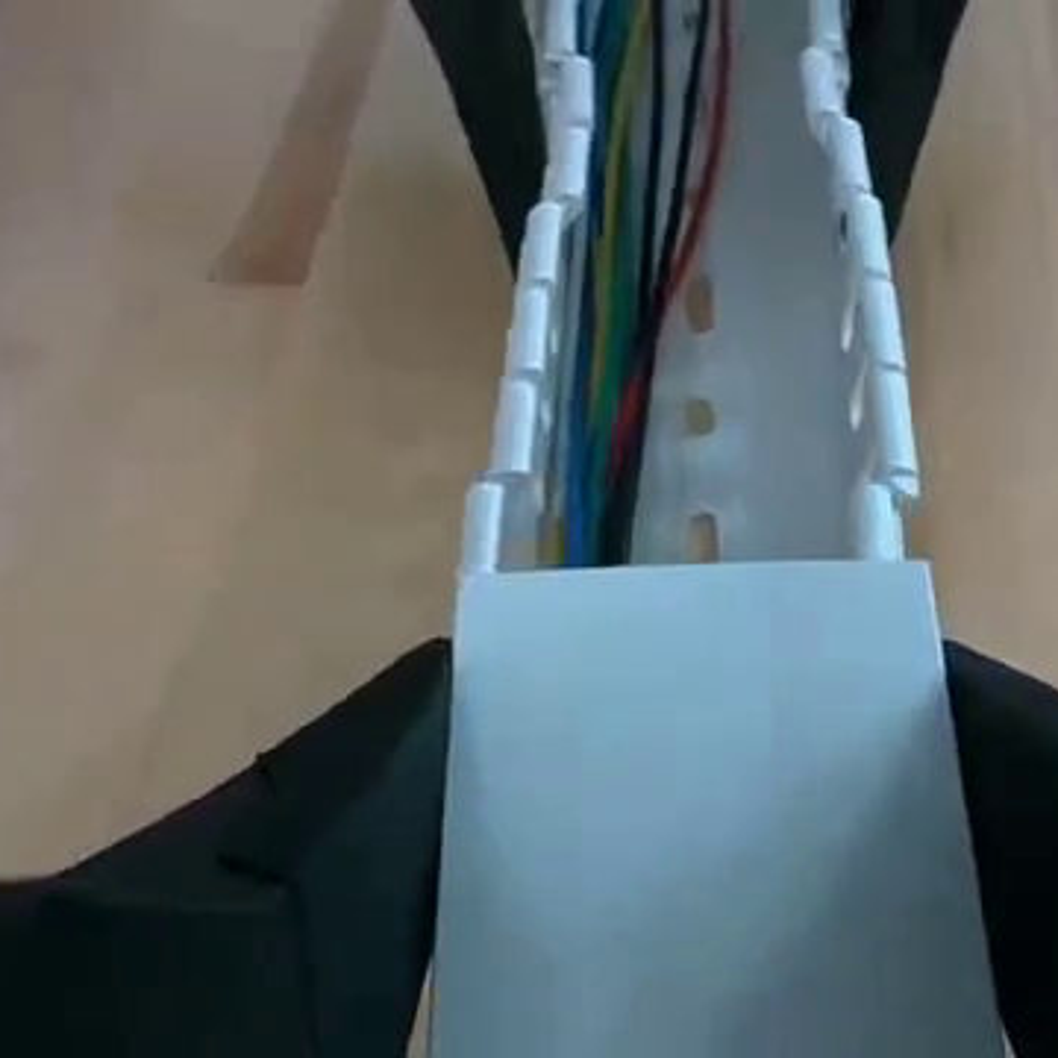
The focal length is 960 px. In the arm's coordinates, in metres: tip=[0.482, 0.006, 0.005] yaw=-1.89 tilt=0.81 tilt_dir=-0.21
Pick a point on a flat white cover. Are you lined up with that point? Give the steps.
Flat white cover: pixel (700, 768)
Where the gripper would land if it went straight down: (719, 694)
Gap right in the image: about -0.002 m
Gap up in the image: about -0.011 m
Image right, in the arm's axes = (cos(yaw), sin(yaw)) = (cos(-1.89), sin(-1.89)) = (-0.314, -0.949)
Image up, in the arm's axes = (-sin(yaw), cos(yaw)) = (0.949, -0.314)
Move = gap right * image right + gap up * image up = -0.002 * (-0.314, -0.949) + (-0.011) * (0.949, -0.314) = (-0.010, 0.005) m
New position = tip + move = (0.482, 0.006) + (-0.010, 0.005) = (0.472, 0.011) m
Length of the move = sqrt((-0.010)^2 + 0.005^2) = 0.011 m
Lined up (within 0.02 m)? 0.011 < 0.02, so yes
